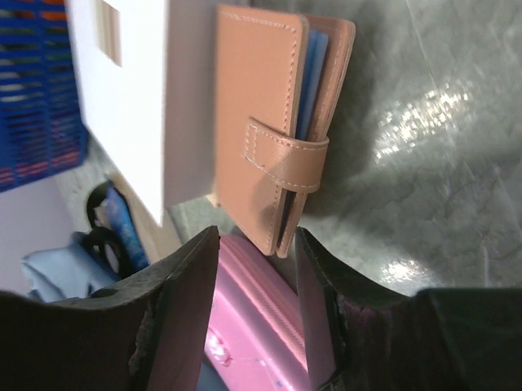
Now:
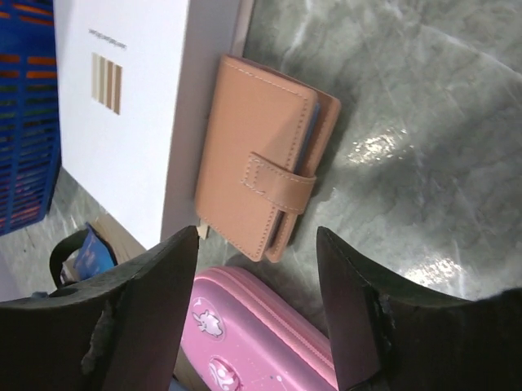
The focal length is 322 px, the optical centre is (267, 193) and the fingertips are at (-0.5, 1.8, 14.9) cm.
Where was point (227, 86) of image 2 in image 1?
[222, 35]
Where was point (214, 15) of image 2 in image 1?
out of view
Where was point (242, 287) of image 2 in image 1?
[237, 261]
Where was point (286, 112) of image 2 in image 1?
[276, 55]
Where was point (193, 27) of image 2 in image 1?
out of view
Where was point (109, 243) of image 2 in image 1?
[126, 196]
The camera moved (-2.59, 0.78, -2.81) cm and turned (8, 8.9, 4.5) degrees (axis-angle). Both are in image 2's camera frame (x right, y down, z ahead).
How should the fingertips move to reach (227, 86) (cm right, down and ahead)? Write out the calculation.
In image 1: (222, 35)
Lens distortion: small
Corrected for the turn = (222, 35) rotated by (-8, -8.9, -4.5) degrees = (163, 89)
Disparity in x = 163 - 227 = -64 px
Pixels from centre = 163 - 267 = -104 px
Depth = (focal length * move right - pixels from centre * move ahead) / disparity = (322 * (-2.59) - (-104) * (-2.81)) / (-64) = (-833.98 - 292.24) / (-64) = -1126.22 / (-64) = 17.6 cm
Right of the camera = (x - centre x) * depth / focal length = (227 - 267) * 17.6 / 322 = -2.2 cm
Down from the camera = (y - centre y) * depth / focal length = (86 - 193) * 17.6 / 322 = -5.8 cm
Offset = (right, down, depth) - fingertips = (-2.2, -5.8, 17.6) - (-0.5, 1.8, 14.9) = (-1.7, -7.6, 2.7) cm
Between the fingers? no
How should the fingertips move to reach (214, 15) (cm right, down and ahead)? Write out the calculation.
In image 1: out of view, so can't triangulate
Depth by eye ≈ 16.7 cm
Right of the camera ≈ -2.8 cm
Down from the camera ≈ -9.4 cm
Offset = (right, down, depth) - fingertips = (-2.8, -9.4, 16.7) - (-0.5, 1.8, 14.9) = (-2.3, -11.2, 1.8) cm
Between the fingers? no
